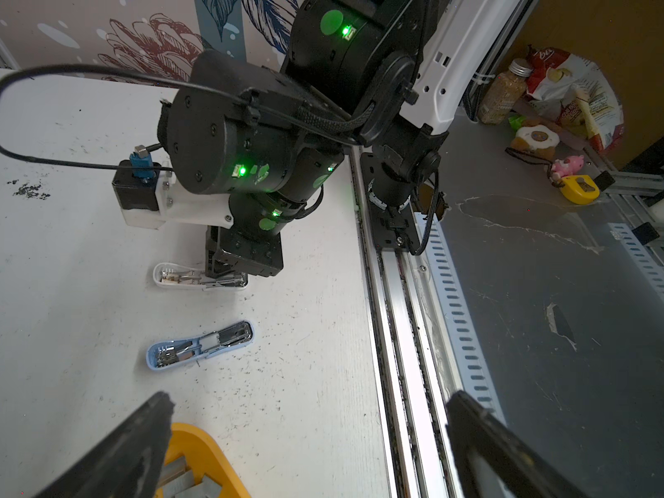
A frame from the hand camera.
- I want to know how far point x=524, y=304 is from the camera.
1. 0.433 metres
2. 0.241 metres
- 1
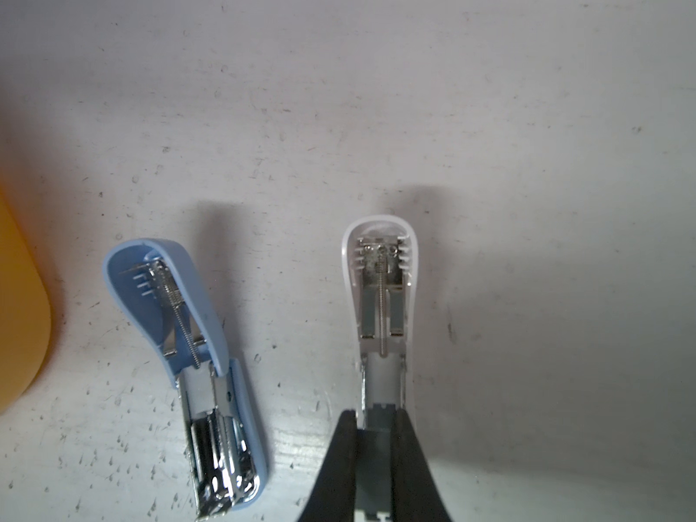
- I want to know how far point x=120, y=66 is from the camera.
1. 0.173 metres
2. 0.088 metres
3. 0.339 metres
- 1
